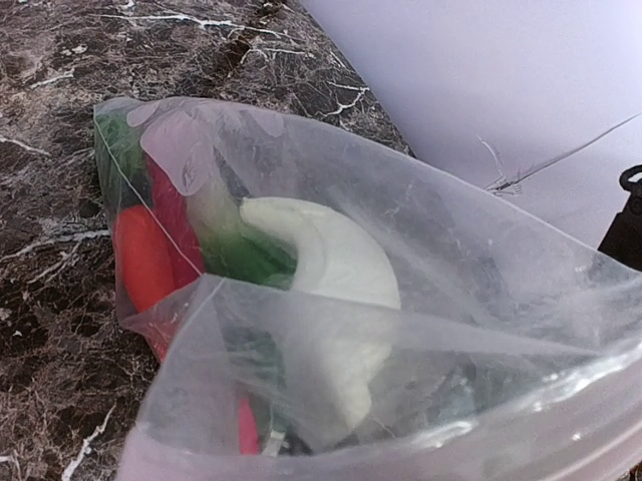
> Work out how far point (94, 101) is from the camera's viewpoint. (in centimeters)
Roughly 23.9cm.
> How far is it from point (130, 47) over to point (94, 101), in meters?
Roughly 0.088m.
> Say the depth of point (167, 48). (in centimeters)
Roughly 30.9cm.
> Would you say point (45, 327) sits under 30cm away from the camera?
Yes.
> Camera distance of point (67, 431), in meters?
Roughly 0.152m.
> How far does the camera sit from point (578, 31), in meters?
Roughly 0.366m.
